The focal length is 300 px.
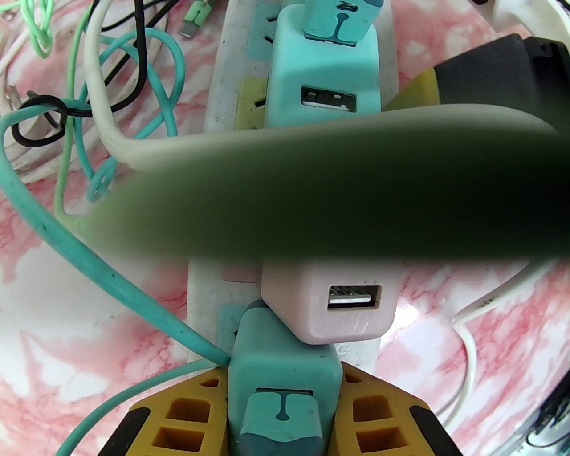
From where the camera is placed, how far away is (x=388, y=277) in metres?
0.062

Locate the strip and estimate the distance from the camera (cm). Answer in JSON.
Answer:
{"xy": [200, 289], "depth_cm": 10.2}

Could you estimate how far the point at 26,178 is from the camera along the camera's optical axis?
11.4 cm

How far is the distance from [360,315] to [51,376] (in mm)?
180

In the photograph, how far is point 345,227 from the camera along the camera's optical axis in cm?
6.1

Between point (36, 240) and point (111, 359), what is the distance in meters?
0.075

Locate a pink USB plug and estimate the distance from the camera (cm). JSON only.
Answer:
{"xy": [329, 303], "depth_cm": 6.2}

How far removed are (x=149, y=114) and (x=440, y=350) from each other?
0.206 m

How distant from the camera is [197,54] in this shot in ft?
0.418

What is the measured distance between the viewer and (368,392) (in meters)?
0.070

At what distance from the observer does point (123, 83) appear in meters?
0.123

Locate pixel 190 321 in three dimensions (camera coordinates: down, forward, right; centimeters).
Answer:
(3.4, 10.3, -3.1)

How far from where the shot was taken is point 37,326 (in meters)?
0.121

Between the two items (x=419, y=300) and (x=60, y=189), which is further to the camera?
(x=419, y=300)

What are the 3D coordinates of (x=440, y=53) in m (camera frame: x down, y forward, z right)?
(-0.113, 0.144, 0.106)

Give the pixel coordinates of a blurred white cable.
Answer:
[236, 141]

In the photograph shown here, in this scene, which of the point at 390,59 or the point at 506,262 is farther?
the point at 506,262

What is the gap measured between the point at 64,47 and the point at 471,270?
0.282 meters

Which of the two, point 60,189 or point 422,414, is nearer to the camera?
point 422,414

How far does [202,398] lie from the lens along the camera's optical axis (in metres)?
0.068
